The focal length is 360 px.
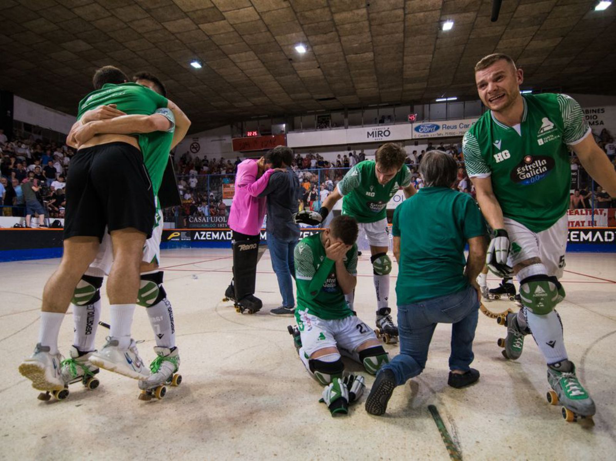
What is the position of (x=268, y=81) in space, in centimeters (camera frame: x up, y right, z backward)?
(634, -168, -1516)

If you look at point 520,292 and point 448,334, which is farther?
point 448,334

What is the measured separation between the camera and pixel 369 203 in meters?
3.01

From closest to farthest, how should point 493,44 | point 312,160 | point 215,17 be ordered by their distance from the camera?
point 215,17
point 493,44
point 312,160

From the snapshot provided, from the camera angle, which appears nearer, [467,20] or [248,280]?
[248,280]

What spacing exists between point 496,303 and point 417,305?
2726 millimetres

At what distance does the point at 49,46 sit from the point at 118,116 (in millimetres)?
13576

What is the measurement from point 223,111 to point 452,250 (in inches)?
760

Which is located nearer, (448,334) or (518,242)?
(518,242)

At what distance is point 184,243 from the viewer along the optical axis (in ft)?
44.8

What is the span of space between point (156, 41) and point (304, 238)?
12.0 metres

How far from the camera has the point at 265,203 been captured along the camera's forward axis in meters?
3.86

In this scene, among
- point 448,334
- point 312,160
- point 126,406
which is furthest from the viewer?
point 312,160

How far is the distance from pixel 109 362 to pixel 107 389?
2.04 ft

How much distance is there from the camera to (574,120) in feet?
5.53

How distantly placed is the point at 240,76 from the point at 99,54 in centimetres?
494

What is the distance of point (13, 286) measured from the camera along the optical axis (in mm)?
4781

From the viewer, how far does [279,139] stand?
794 inches

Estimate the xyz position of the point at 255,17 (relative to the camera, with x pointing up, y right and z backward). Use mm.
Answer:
(6051, -1491, -10109)

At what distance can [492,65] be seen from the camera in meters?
1.78

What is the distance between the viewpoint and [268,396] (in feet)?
5.65

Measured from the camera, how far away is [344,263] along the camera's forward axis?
221 cm

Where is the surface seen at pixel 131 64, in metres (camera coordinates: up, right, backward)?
(6.00, -6.35, -12.85)
